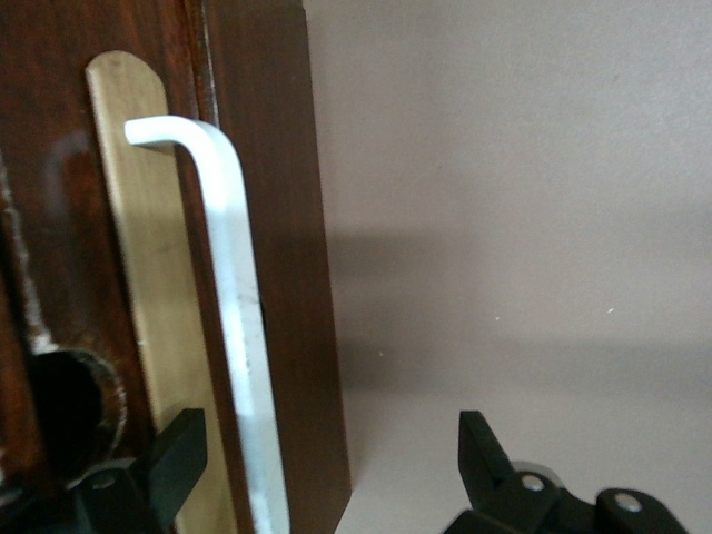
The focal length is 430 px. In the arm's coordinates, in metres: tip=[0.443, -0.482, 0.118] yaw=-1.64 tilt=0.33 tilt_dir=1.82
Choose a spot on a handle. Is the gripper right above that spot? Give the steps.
Handle: pixel (233, 313)
Spot straight below the gripper: (404, 330)
Gap right in the picture ≈ -0.020 m
Gap up in the picture ≈ 0.055 m
Picture right, in the arm's axes = (cos(yaw), sin(yaw)) = (cos(-1.64), sin(-1.64)) = (-0.069, -0.998)
Picture up, in the arm's axes = (-sin(yaw), cos(yaw)) = (0.998, -0.069)
Move = gap right × picture right + gap up × picture up = -0.020 × (-0.069, -0.998) + 0.055 × (0.998, -0.069) = (0.056, 0.016) m
New position = tip + move = (0.443, -0.482) + (0.056, 0.016) = (0.499, -0.466) m
Length of the move = √(0.056² + 0.016²) = 0.058 m
Lined up (within 0.02 m)? 0.058 ≥ 0.02, so no
